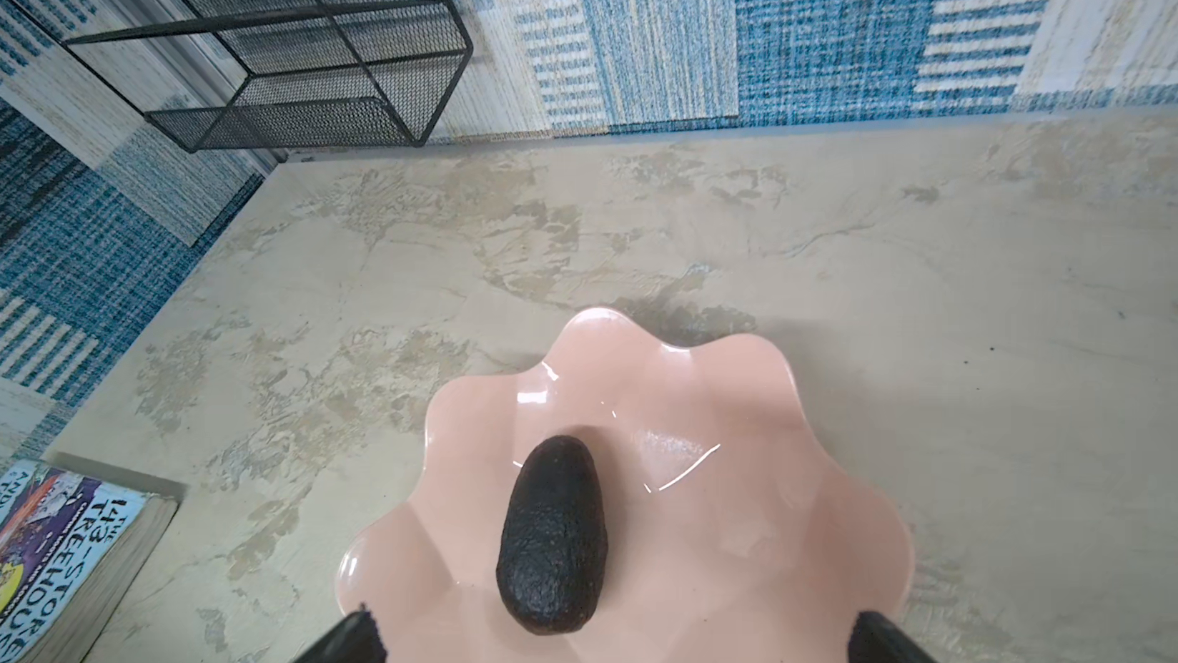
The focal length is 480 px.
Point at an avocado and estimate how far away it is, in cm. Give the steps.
Location: (552, 535)
Edges: (502, 527), (607, 542)
Apparent span = √((607 − 502)² + (542 − 527)²) = 106 px
Actual span ≈ 5.2 cm
Distance from the camera = focal length × actual span / apparent span = 480 × 5.2 / 106 = 23.5 cm
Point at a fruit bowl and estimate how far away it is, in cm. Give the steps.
Location: (752, 527)
Edges: (344, 556), (913, 556)
Apparent span = 913 − 344 = 569 px
Actual span ≈ 25.8 cm
Distance from the camera = focal length × actual span / apparent span = 480 × 25.8 / 569 = 21.8 cm
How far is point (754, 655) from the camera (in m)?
0.212
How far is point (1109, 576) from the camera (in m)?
0.214
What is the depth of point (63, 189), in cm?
50.6
